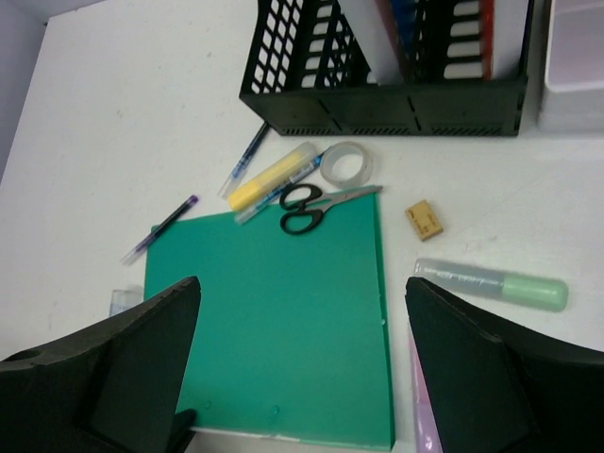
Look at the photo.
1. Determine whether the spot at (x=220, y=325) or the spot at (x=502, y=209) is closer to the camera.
the spot at (x=502, y=209)
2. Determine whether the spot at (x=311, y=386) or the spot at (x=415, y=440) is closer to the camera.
the spot at (x=415, y=440)
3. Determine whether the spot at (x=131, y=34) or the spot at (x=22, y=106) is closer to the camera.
the spot at (x=131, y=34)
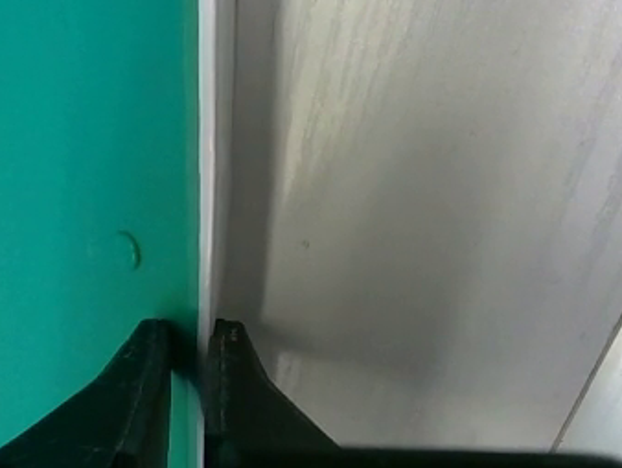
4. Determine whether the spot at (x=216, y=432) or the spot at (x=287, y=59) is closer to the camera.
the spot at (x=216, y=432)
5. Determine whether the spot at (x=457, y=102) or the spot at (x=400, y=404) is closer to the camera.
the spot at (x=457, y=102)
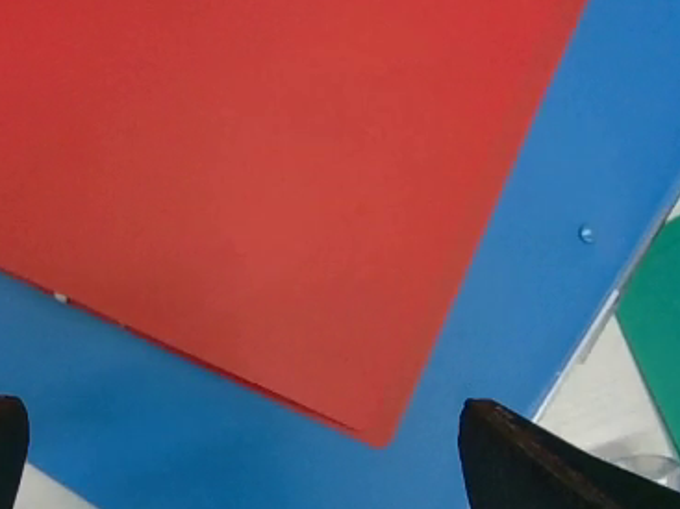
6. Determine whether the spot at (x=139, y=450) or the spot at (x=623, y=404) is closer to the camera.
the spot at (x=139, y=450)
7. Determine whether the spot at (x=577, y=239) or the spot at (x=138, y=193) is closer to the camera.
the spot at (x=138, y=193)
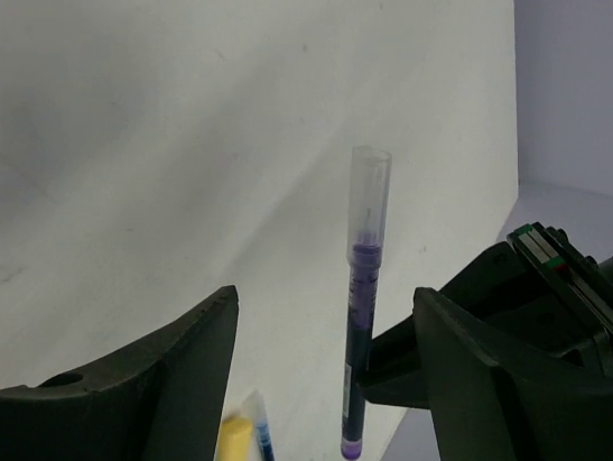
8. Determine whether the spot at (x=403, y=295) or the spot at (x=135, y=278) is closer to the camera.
the spot at (x=135, y=278)
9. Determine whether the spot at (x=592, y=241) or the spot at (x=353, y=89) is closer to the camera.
the spot at (x=353, y=89)
